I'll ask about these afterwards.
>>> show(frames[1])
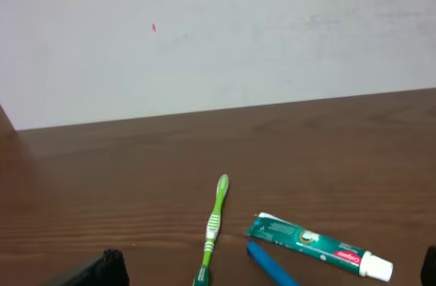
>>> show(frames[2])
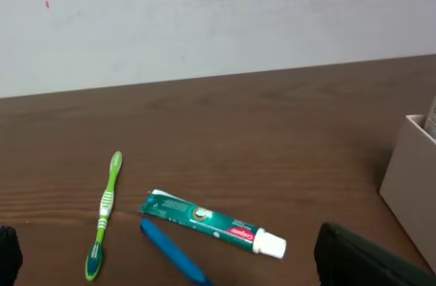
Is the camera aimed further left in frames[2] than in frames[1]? no
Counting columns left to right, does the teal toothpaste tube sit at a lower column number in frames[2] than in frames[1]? yes
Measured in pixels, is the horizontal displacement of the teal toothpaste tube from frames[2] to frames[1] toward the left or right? right
